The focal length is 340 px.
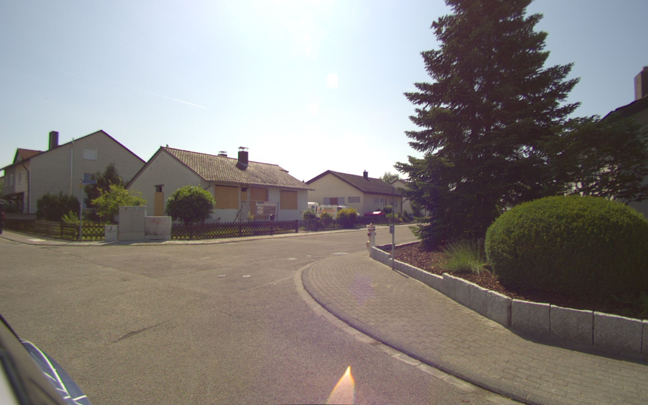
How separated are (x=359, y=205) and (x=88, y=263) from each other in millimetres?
33961

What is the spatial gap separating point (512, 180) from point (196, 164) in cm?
2108

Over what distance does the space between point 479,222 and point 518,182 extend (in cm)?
167

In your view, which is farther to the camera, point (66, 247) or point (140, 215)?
point (140, 215)

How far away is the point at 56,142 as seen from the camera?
39.6 meters

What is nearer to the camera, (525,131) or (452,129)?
(525,131)

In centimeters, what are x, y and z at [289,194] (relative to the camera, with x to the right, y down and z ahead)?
(-264, -62, 2989)

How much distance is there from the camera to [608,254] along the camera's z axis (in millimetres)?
4487

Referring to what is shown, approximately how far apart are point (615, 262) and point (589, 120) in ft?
13.4

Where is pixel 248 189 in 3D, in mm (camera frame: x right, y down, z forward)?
(-5420, -874, 26043)

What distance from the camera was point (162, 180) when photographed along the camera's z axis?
25289 mm

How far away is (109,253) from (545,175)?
45.2 ft

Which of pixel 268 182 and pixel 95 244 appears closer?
pixel 95 244

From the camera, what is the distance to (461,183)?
35.2 feet

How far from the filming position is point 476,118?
38.0 ft

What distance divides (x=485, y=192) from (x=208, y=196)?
15.8 meters

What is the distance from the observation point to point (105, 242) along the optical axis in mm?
15541

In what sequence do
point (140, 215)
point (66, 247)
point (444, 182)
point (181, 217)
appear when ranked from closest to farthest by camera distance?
point (444, 182) → point (66, 247) → point (140, 215) → point (181, 217)

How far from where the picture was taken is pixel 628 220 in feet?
14.9

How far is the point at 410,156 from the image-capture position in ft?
44.4

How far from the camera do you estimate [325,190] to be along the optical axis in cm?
4437

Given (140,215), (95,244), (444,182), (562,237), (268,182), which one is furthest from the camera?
(268,182)

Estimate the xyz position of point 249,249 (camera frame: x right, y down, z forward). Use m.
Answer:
(-2.67, 1.80, 12.90)
